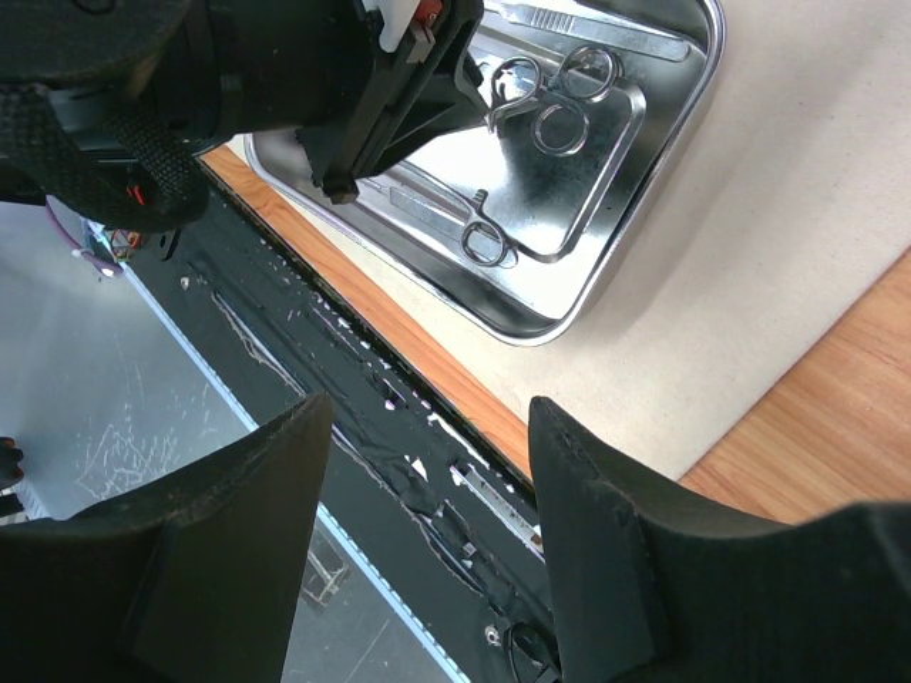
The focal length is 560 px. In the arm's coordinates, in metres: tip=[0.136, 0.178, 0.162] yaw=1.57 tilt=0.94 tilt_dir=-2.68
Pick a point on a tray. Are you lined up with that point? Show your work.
Tray: at (517, 231)
Spot straight below the gripper: (595, 362)
Offset right in the image ~ -0.043 m
Offset up in the image ~ 0.068 m
Image right, in the arm's axes = (cos(yaw), sin(yaw)) = (cos(1.57), sin(1.57)) = (0.001, 1.000)
Image up, in the arm's axes = (-sin(yaw), cos(yaw)) = (-1.000, 0.001)
Move = offset right * image right + offset up * image up = -0.043 * (0.001, 1.000) + 0.068 * (-1.000, 0.001) = (-0.068, -0.043) m
Target = tip + move = (0.136, 0.178) + (-0.068, -0.043) = (0.068, 0.135) m
Distance to move = sqrt((-0.068)**2 + (-0.043)**2) = 0.080 m
Lined up (within 0.02 m)? 0.080 >= 0.02, so no
